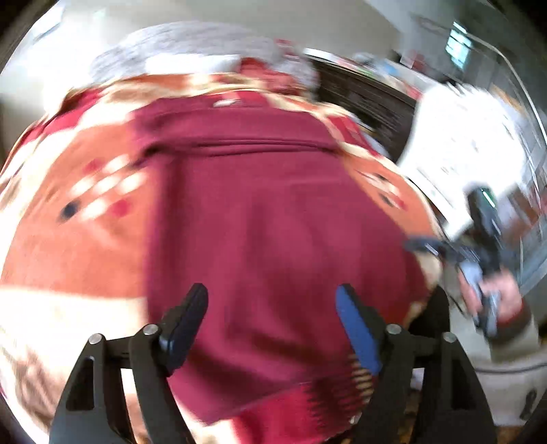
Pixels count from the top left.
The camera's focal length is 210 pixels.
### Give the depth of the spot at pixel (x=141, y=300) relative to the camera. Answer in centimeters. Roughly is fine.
15 cm

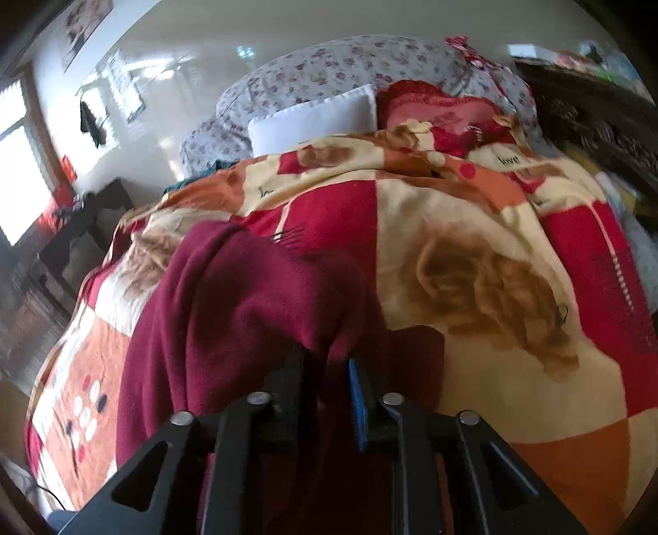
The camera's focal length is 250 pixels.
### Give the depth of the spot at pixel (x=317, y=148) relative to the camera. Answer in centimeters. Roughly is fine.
38 cm

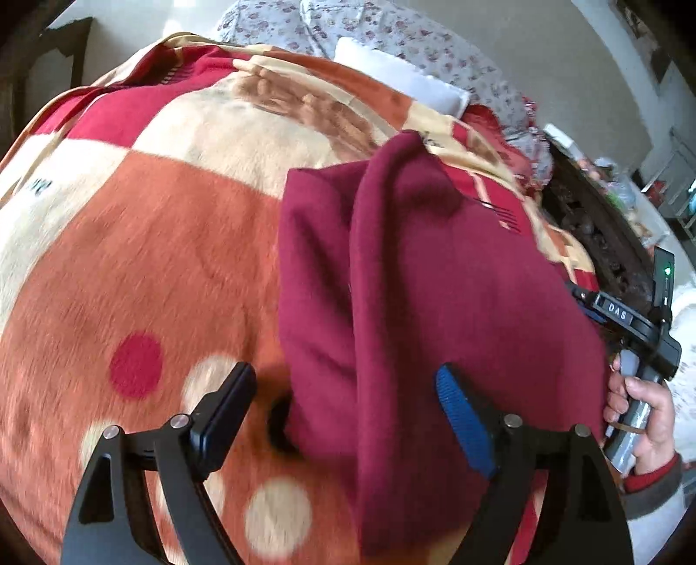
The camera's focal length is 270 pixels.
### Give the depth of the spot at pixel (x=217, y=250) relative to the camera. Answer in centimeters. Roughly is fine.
13 cm

